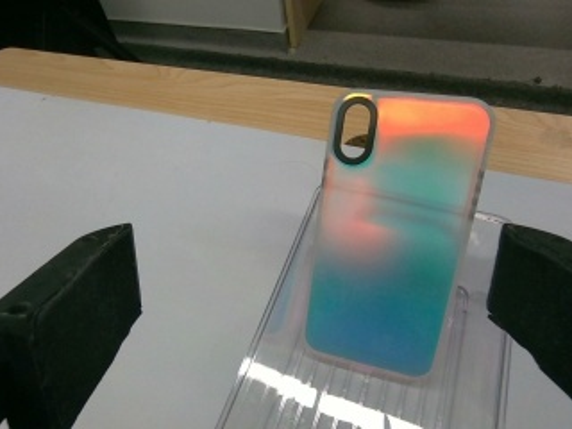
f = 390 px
Prompt: For my lab report, what is the width of the frosted phone case at (x=397, y=192) in cm? Just the number.
Response: 7.0

Prompt: What depth would a depth sensor at the camera report for the frosted phone case at (x=397, y=192) in cm? Just the number.
Response: 18.6

Prompt: how big is the frosted phone case at (x=397, y=192) lengthwise
Answer in cm. Just the number.
Response: 14.3

